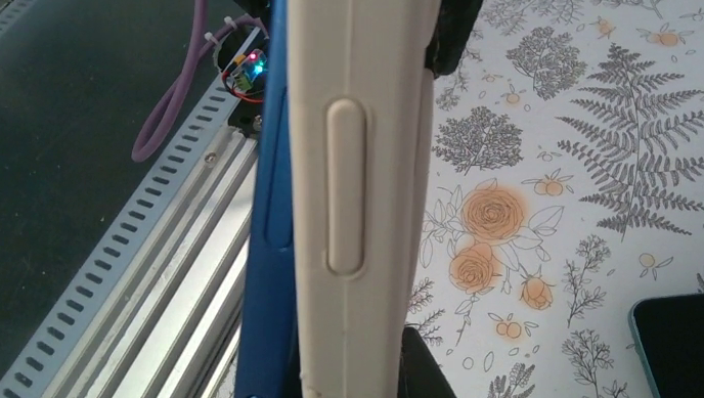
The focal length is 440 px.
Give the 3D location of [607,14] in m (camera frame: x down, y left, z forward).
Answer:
(-0.146, -0.202, 0.339)

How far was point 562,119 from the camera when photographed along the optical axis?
0.30m

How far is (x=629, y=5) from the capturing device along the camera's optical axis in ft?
1.11

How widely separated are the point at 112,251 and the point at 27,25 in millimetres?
377

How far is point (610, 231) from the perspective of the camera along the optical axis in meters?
0.26

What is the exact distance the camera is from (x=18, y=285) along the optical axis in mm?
346

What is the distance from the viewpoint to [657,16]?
326 millimetres

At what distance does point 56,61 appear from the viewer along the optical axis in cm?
48.5

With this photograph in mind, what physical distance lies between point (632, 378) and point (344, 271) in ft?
0.80

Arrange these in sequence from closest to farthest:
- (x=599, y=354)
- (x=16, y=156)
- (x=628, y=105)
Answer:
1. (x=599, y=354)
2. (x=628, y=105)
3. (x=16, y=156)

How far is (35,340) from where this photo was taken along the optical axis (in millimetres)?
318

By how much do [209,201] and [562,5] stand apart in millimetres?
327

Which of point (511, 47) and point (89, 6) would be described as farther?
point (89, 6)

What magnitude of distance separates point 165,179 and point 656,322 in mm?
351

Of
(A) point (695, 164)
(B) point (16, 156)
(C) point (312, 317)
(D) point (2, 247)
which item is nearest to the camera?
(C) point (312, 317)

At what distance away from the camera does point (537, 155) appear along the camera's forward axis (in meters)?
0.30

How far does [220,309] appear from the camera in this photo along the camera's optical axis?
0.30m

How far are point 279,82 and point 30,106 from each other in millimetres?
526

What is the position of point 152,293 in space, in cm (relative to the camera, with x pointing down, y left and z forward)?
(6.7, 14.1, 31.4)

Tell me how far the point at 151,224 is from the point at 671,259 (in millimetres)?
352

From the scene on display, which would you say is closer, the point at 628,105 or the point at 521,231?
the point at 521,231

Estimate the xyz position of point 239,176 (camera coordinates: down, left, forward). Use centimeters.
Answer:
(-1.8, 8.8, 34.9)

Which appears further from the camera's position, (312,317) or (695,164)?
(695,164)
